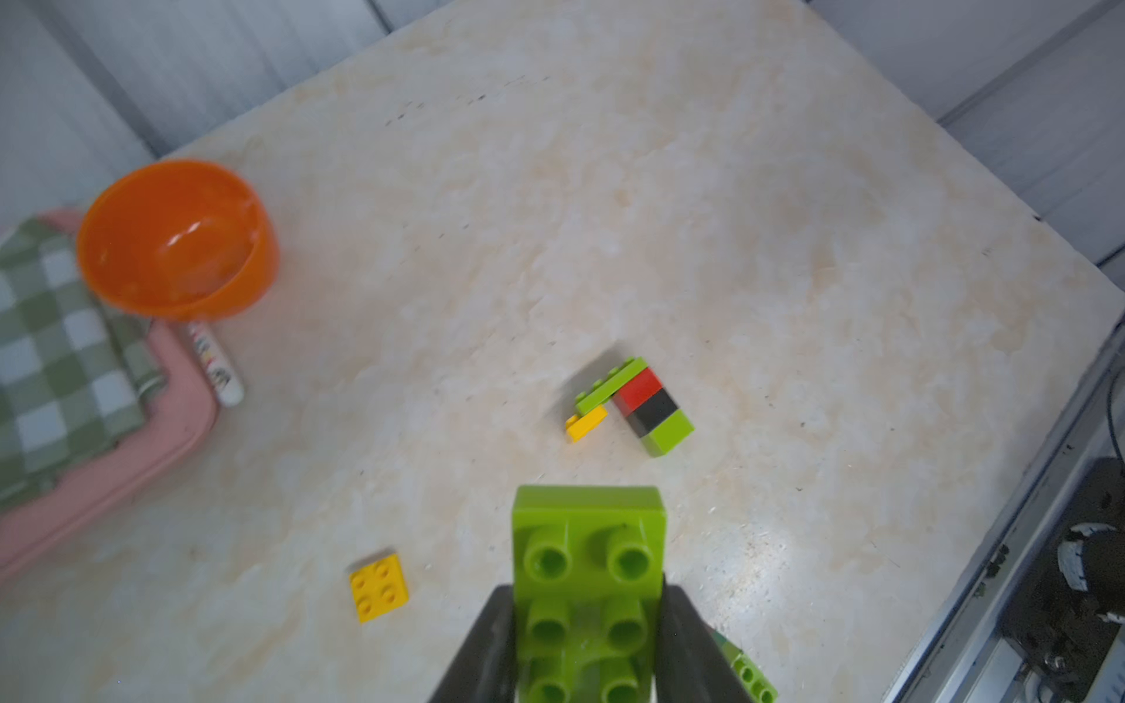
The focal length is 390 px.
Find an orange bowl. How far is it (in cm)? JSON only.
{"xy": [177, 240], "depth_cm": 30.1}
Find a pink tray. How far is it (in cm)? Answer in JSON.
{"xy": [143, 451], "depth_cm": 26.8}
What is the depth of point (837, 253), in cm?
38.6
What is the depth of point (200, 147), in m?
0.333
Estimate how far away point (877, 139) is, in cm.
43.1
